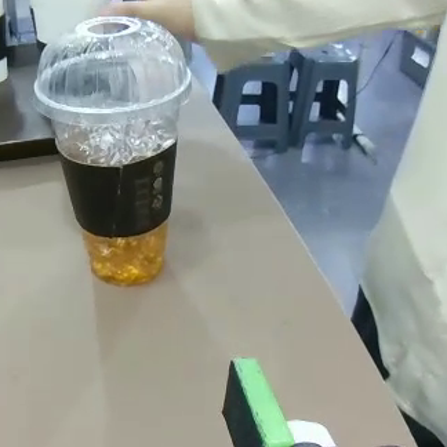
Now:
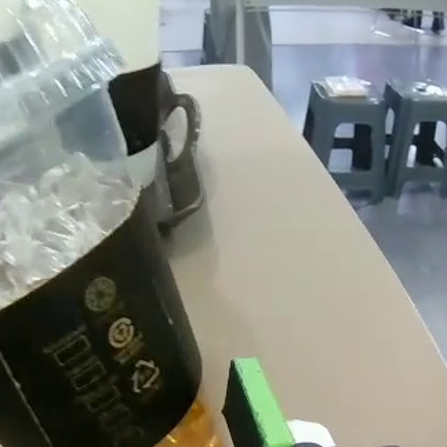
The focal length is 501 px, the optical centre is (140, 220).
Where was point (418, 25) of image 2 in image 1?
out of view
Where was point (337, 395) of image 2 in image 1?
[216, 215]
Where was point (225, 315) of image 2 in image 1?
hidden
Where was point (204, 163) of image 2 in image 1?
hidden
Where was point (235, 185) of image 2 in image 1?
hidden
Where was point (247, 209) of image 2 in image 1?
hidden
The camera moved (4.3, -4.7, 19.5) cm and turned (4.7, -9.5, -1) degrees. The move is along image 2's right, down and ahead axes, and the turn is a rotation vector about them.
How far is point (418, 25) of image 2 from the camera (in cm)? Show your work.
Same point in image 1: out of view, so can't triangulate
Depth by eye ≈ 410.3 cm
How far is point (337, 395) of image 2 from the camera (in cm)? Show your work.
Same point in image 1: (216, 215)
Lens distortion: too large to triangulate
Depth by eye ≈ 20.3 cm
